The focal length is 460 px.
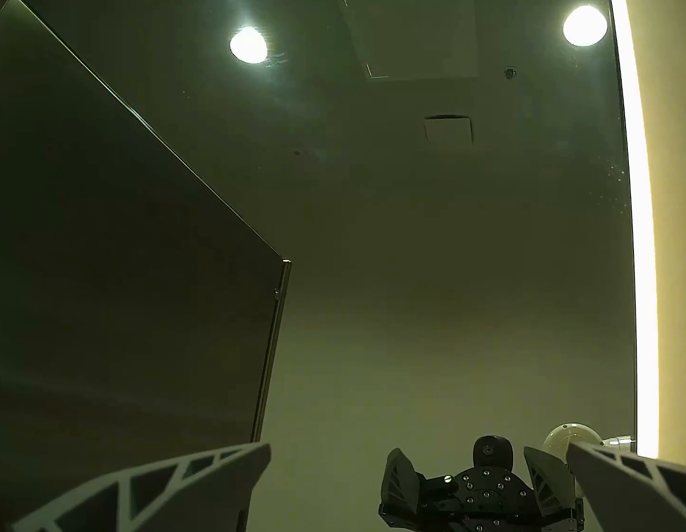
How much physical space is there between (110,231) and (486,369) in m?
1.100

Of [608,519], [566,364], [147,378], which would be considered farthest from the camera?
[566,364]

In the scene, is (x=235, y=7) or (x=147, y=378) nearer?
(x=147, y=378)

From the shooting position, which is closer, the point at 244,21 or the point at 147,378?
the point at 147,378

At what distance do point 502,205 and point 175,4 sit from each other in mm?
1204

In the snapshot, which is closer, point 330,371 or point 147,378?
point 147,378

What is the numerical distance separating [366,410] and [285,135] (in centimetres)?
98.9

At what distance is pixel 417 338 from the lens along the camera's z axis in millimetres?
1431

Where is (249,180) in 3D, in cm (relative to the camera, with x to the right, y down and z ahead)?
(-35.7, -32.6, 181.8)

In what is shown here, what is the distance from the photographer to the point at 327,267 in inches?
63.77

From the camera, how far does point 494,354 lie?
4.371 ft

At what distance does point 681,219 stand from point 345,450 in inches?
49.63

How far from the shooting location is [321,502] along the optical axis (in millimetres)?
1311

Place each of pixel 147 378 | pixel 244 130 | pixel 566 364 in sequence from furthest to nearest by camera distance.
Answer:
pixel 244 130
pixel 566 364
pixel 147 378

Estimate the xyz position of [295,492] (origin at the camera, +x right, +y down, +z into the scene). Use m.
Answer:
(-0.161, 0.687, 1.348)

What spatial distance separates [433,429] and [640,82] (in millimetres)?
1171

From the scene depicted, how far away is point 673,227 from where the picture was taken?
0.266m

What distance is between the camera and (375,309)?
4.968 feet

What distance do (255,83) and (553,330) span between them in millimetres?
1238

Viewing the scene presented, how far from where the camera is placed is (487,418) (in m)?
1.263

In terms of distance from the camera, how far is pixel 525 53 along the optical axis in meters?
1.303

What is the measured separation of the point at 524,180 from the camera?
151.8 cm

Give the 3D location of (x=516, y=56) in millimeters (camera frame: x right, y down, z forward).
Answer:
(496, -627, 1315)
